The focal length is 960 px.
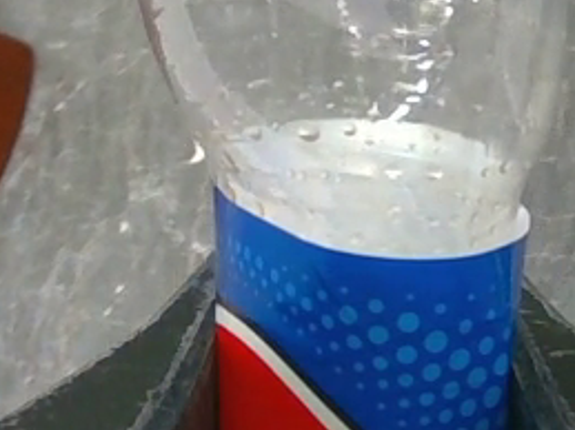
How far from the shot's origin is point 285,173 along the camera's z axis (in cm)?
8.9

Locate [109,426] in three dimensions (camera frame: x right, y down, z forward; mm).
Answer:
(-15, 18, 85)

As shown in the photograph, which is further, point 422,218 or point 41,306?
point 41,306

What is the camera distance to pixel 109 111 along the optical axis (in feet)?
1.429

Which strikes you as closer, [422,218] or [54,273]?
[422,218]

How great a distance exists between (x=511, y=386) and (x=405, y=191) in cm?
2.8

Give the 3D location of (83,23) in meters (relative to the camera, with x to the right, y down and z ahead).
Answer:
(-0.096, -0.092, 0.461)

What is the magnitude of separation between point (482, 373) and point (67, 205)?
14.24 inches

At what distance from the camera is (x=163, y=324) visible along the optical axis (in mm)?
114

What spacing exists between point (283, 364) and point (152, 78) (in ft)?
1.130

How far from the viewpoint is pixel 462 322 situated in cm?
9.0

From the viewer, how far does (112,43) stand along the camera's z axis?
17.54 inches

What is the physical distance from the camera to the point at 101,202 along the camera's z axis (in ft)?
1.395

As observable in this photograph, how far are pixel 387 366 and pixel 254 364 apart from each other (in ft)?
0.049

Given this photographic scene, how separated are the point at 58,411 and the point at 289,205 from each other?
0.028 m

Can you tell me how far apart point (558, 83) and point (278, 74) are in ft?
0.812

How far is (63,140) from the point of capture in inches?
17.66

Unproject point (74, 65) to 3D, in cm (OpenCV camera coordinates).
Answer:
(-9.9, -7.1, 45.7)

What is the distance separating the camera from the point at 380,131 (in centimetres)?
8.8

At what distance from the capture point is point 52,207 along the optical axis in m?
0.442
